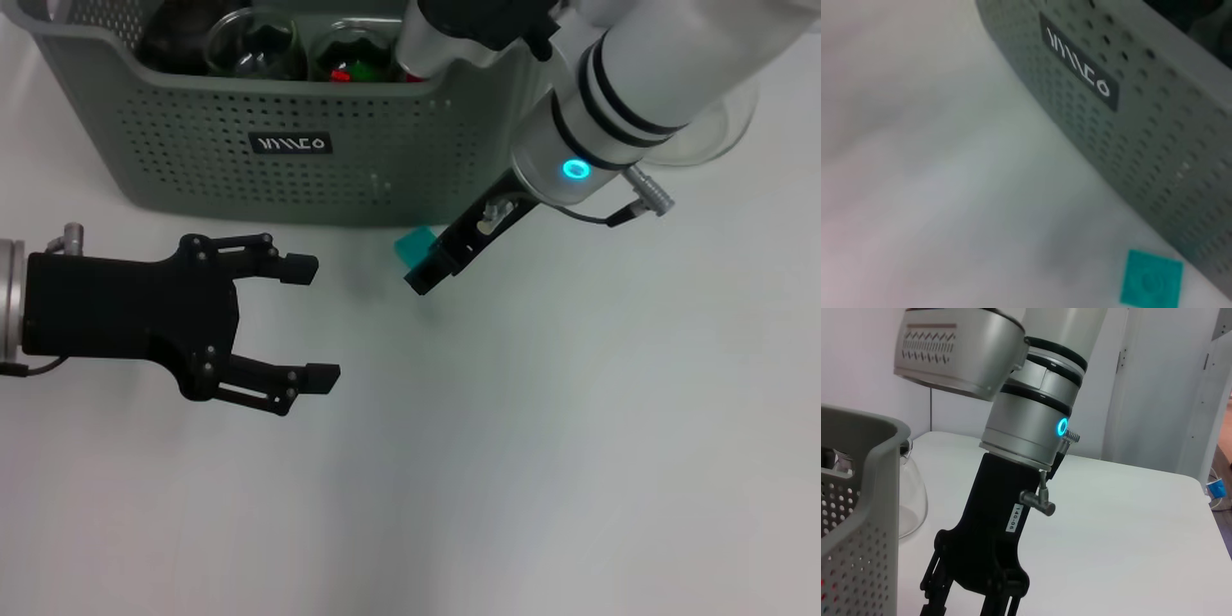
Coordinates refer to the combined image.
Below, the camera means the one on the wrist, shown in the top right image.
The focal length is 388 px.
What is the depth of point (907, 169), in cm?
28.2
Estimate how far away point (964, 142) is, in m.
0.286
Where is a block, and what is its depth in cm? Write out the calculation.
Pixel: (1151, 282)
Edge pixels: (1124, 276), (1181, 286)
Apparent size = √((1181 − 1124)² + (286 − 276)²) = 58 px
True size ≈ 3.2 cm
Depth = focal length × true size ÷ apparent size = 388 × 3.2 ÷ 58 = 21.4 cm
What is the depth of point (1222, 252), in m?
0.181
